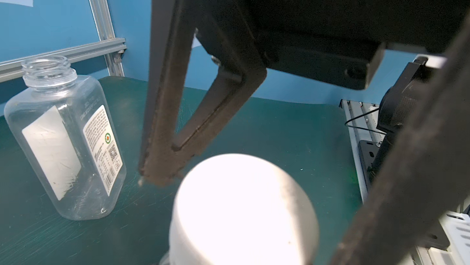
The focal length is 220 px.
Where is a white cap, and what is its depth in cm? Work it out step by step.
Position in the image: (244, 223)
Edges: (173, 207), (311, 261)
Size in the image = sqrt((311 - 173)^2 + (261 - 207)^2) = 148 px
True size ≈ 4.1 cm
Distance from the camera = focal length * true size / size in the image = 220 * 4.1 / 148 = 6.1 cm
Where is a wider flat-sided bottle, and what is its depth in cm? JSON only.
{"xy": [64, 142], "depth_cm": 19.6}
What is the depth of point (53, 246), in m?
0.223
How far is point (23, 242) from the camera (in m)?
0.225
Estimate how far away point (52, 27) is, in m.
0.522
